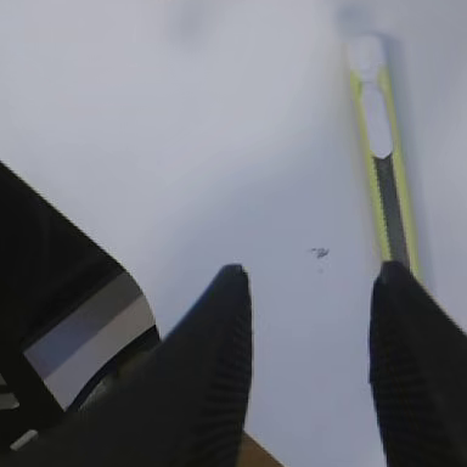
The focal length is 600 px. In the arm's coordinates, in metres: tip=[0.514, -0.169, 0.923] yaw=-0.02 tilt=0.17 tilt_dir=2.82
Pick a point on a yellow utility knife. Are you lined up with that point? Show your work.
Yellow utility knife: at (366, 56)
Where the gripper would land: (351, 110)
Error right in the picture ≈ 0.005 m
Error up in the picture ≈ 0.021 m
Picture right, in the arm's axes = (cos(yaw), sin(yaw)) = (cos(-0.02), sin(-0.02)) = (1.000, -0.020)
Picture up, in the arm's axes = (-sin(yaw), cos(yaw)) = (0.020, 1.000)
Move = error right × picture right + error up × picture up = 0.005 × (1.000, -0.020) + 0.021 × (0.020, 1.000) = (0.005, 0.021) m
New position = tip + move = (0.514, -0.169) + (0.005, 0.021) = (0.519, -0.148) m
Length of the move = √(0.005² + 0.021²) = 0.022 m
Lined up (within 0.02 m)? 0.022 ≥ 0.02, so no
